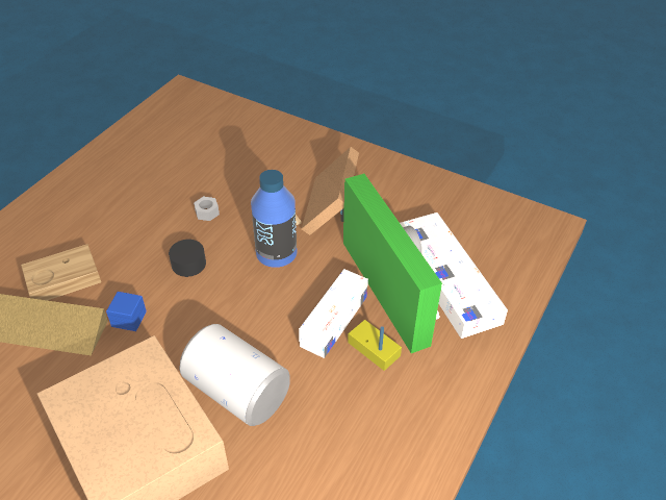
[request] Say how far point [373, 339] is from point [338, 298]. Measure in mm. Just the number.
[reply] 67
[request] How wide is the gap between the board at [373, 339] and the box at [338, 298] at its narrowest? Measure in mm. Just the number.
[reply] 13
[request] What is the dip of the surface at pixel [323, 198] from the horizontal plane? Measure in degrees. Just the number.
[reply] 52
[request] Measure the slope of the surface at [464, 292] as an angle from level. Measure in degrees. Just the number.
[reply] 0
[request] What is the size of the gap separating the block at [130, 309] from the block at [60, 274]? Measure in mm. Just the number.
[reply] 57
